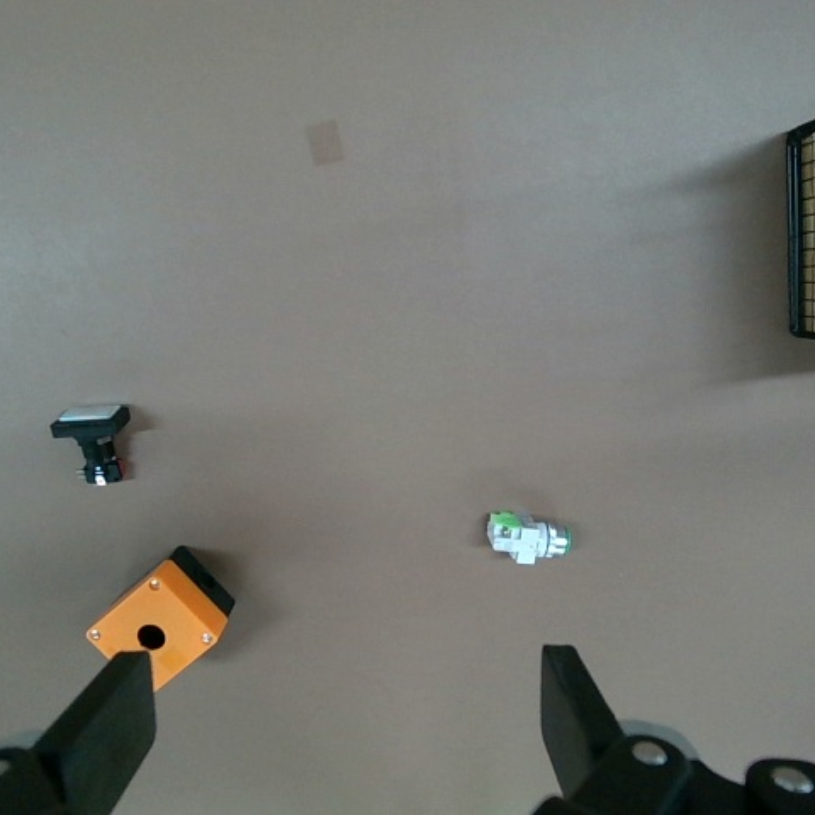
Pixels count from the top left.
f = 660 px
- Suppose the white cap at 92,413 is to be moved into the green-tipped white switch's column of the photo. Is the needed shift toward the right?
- Yes.
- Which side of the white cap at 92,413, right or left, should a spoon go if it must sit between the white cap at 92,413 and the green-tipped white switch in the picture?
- Right.
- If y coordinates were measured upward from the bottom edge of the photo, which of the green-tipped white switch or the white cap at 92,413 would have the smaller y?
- The green-tipped white switch.
